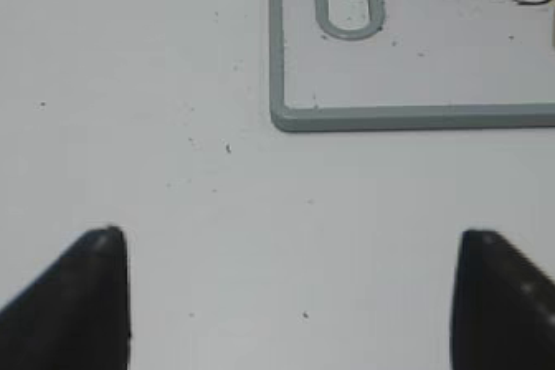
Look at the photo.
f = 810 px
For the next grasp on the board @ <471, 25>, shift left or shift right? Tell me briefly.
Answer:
To line up with the board @ <471, 25>, the gripper must shift right.
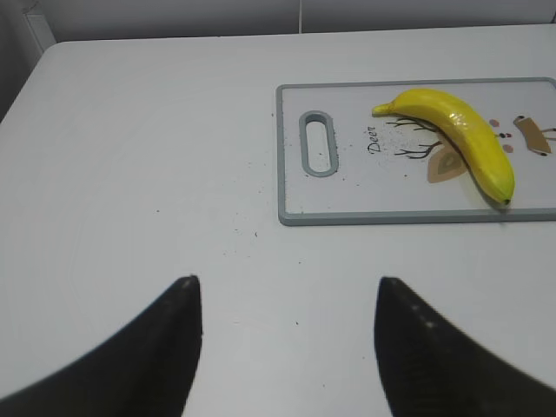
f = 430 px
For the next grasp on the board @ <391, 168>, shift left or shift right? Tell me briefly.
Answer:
To line up with the board @ <391, 168>, the gripper must shift right.
